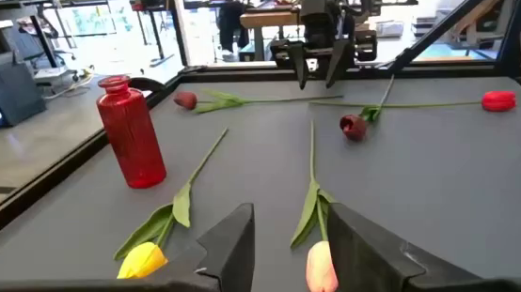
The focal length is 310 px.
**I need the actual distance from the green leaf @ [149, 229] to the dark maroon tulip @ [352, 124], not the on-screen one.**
11.8 in

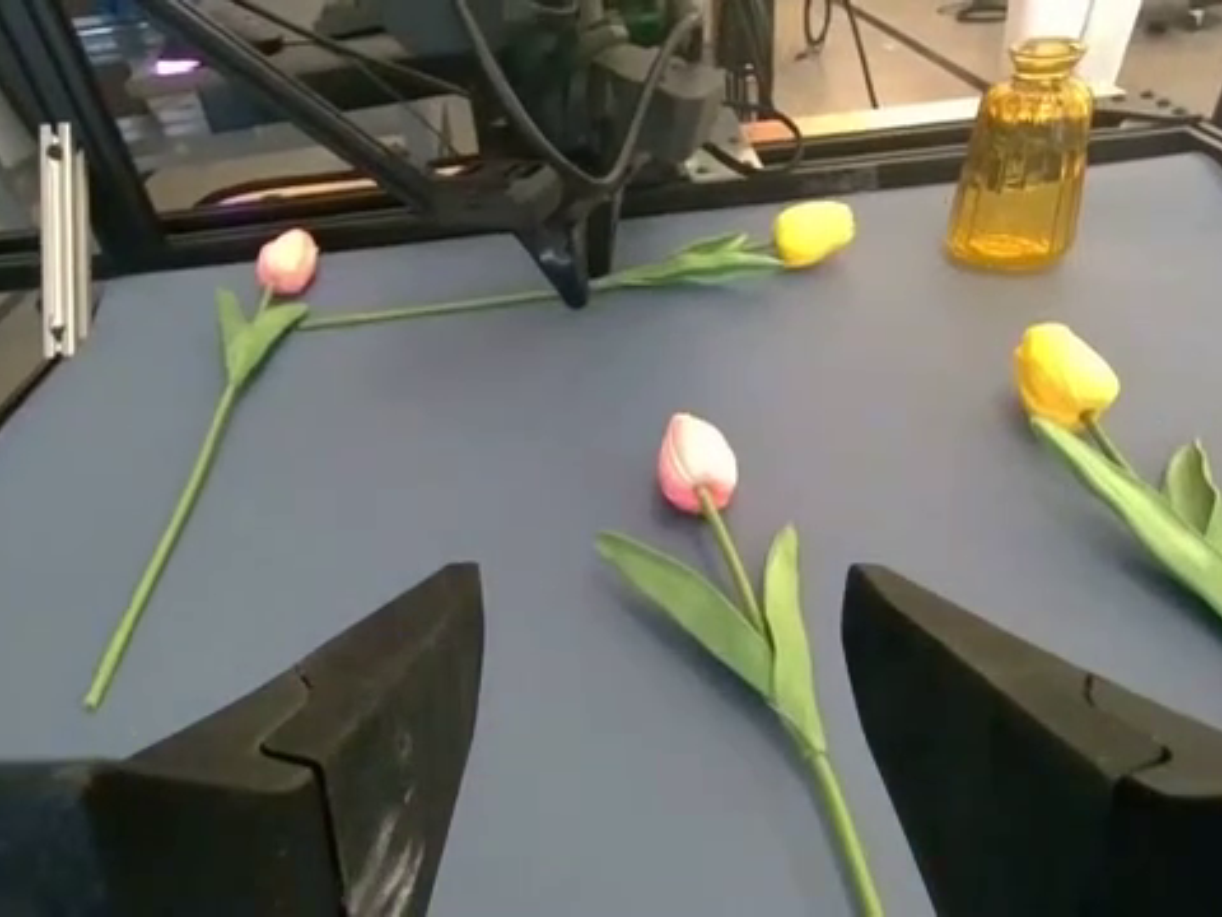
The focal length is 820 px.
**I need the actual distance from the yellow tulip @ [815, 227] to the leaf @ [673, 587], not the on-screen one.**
10.7 in

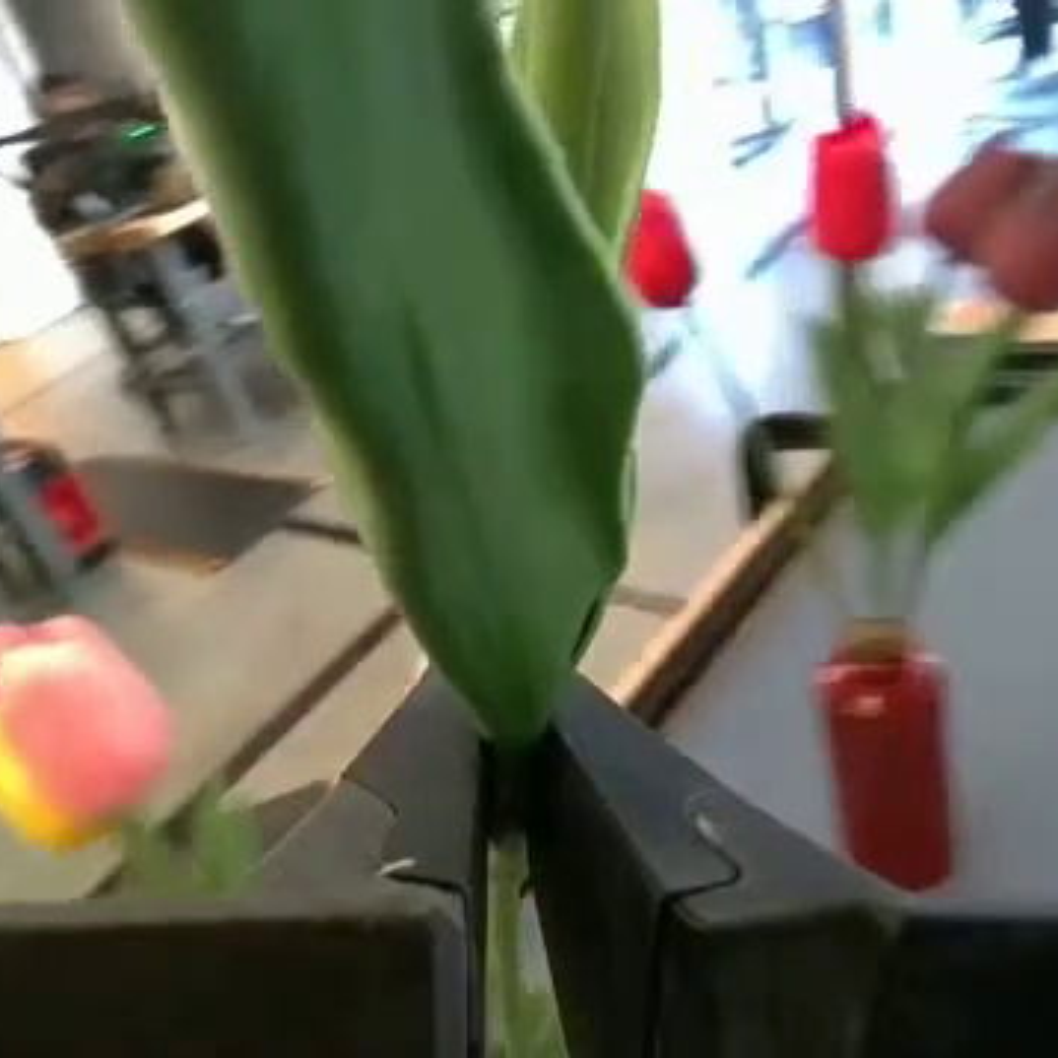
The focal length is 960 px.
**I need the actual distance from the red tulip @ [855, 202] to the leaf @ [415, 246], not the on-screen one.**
11.7 in

